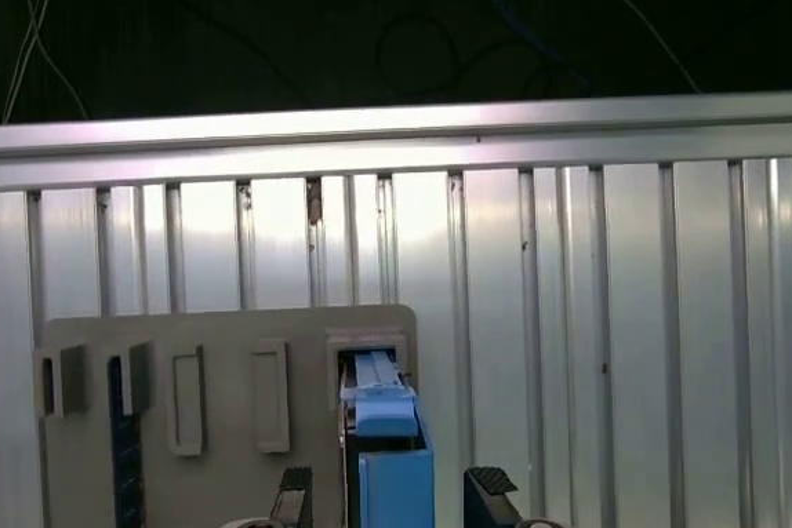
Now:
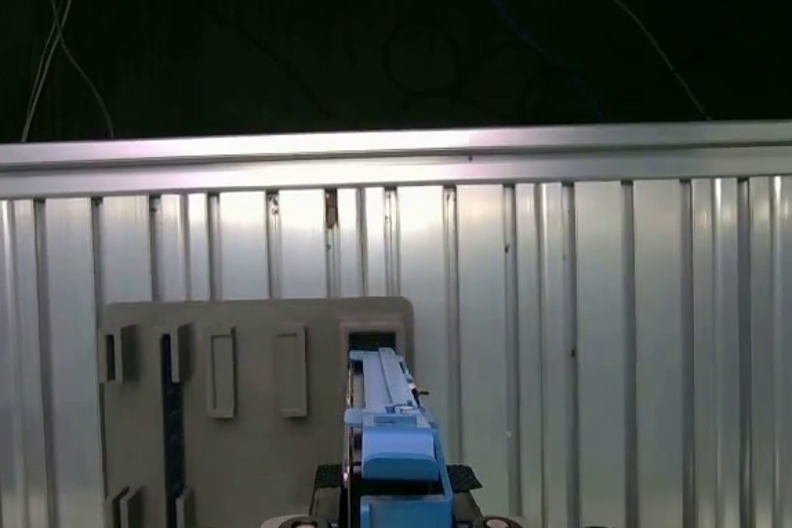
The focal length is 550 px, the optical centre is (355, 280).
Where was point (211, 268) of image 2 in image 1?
[172, 275]
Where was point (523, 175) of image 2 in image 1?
[542, 158]
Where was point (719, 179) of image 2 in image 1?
[775, 160]
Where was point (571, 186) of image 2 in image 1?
[600, 170]
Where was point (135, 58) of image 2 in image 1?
[115, 58]
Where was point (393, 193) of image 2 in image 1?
[388, 182]
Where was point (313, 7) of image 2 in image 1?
[302, 3]
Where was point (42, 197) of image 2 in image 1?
out of view
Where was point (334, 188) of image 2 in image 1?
[317, 176]
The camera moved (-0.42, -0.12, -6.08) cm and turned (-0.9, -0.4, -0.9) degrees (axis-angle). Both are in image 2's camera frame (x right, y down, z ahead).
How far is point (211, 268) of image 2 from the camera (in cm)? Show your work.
Match in image 1: (172, 275)
Lens distortion: small
Without the rotation = (172, 275) rotated by (0.9, 0.4, 0.9) degrees = (176, 264)
Disparity in x = 176 − 211 = -35 px
Pixels from centre = 176 − 355 = -179 px
Depth = (focal length × move right − pixels from centre × move ahead) ÷ disparity = (550 × (-0.42) − (-179) × (-6.08)) ÷ (-35) = (-231 − 1088.32) ÷ (-35) = -1319.32 ÷ (-35) = 37.7 cm
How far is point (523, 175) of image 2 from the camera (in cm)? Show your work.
Match in image 1: (542, 158)
Lens distortion: small
Without the rotation = (542, 158) rotated by (0.9, 0.4, 0.9) degrees = (549, 152)
Disparity in x = 549 − 523 = 26 px
Pixels from centre = 549 − 355 = 194 px
Depth = (focal length × move right − pixels from centre × move ahead) ÷ disparity = (550 × (-0.42) − 194 × (-6.08)) ÷ 26 = (-231 − (-1179.52)) ÷ 26 = 948.52 ÷ 26 = 36.5 cm
